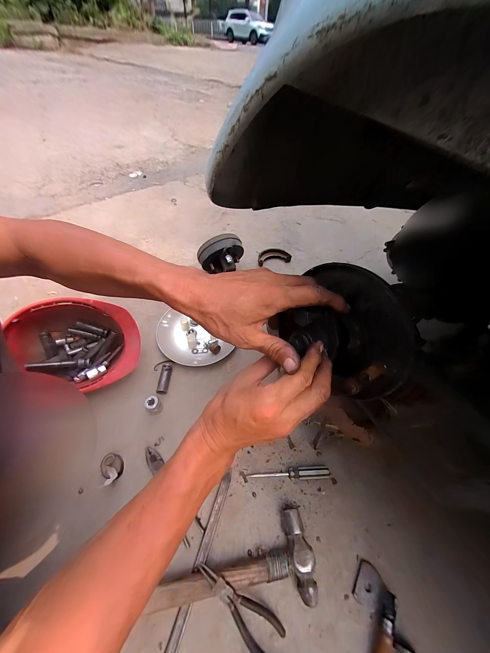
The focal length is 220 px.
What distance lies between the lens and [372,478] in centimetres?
49.5

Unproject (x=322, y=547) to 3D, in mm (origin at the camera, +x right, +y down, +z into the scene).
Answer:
(150, 429, 430)

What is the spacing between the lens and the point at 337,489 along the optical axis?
1.584ft

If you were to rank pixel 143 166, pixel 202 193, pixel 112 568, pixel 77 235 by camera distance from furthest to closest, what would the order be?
pixel 143 166 → pixel 202 193 → pixel 77 235 → pixel 112 568

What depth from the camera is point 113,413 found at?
21.42 inches

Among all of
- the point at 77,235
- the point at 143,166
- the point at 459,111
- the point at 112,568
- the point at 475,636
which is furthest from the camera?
the point at 143,166

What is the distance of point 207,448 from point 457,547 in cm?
58.5

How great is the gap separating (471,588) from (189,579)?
510 mm

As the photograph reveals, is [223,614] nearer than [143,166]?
Yes

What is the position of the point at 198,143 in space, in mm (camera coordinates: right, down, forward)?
(-412, -1640, 1978)

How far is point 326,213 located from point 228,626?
4.911 ft

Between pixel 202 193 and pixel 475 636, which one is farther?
pixel 202 193

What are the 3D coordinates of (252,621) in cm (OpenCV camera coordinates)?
(1.3, 49.0, 36.7)

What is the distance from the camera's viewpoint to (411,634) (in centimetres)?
36.6

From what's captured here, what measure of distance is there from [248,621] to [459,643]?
1.152 feet

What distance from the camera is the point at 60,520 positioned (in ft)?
1.37

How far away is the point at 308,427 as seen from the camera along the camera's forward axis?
0.55 meters

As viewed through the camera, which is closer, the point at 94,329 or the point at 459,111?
the point at 459,111

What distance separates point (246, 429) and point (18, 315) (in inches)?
22.79

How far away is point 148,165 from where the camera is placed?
148.5cm

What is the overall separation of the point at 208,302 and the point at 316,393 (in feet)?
0.46

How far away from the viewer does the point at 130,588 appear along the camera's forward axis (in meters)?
0.18

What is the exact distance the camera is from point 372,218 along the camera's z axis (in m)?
1.18
